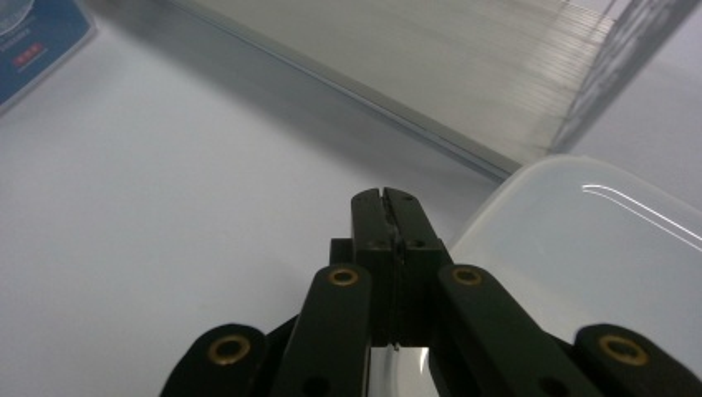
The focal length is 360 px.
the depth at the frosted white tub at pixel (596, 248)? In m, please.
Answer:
0.171
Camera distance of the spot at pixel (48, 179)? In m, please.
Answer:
0.188
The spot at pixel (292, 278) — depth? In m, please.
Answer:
0.164
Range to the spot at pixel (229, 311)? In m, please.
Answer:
0.157
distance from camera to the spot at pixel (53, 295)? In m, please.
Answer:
0.159
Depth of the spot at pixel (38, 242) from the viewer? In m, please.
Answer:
0.171
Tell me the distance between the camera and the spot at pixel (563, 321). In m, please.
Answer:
0.154
